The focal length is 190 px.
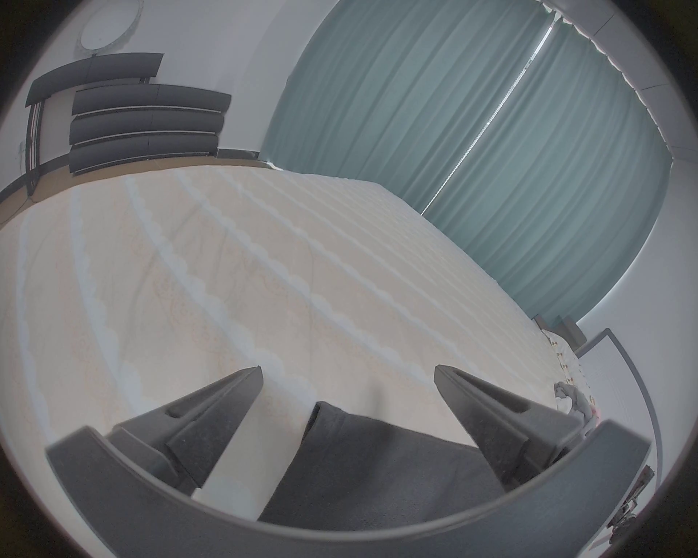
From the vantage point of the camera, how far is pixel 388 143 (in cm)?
116.3

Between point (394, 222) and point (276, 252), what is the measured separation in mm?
444

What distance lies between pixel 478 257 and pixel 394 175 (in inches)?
33.37

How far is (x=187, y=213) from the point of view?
6.48 inches

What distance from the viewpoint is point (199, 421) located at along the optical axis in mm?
42

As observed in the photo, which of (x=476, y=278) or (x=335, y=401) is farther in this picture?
(x=476, y=278)

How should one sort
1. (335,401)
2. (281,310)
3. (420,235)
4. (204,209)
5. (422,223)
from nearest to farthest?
(335,401) → (281,310) → (204,209) → (420,235) → (422,223)

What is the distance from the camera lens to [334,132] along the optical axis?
1.287 metres

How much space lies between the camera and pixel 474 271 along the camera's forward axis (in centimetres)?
73.0

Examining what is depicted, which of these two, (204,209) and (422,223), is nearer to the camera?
(204,209)

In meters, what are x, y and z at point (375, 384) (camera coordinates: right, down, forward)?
(0.022, 0.087, 0.142)

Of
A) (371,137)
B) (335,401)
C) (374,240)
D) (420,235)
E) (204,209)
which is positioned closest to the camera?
(335,401)

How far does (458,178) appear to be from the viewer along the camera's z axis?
3.458 feet

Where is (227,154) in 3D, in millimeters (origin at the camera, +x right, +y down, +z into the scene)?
(-1103, -1137, 1346)

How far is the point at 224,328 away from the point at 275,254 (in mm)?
100

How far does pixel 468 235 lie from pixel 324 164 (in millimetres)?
1271

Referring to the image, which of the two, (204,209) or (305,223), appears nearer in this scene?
(204,209)

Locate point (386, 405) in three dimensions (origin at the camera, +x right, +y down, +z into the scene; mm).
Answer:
(31, 102, 132)

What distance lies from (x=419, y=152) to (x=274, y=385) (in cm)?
146.7

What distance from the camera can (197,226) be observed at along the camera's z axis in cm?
16.2

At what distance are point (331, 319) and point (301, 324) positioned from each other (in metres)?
0.029

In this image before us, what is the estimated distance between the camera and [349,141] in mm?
1272

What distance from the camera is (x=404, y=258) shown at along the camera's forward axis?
14.42 inches
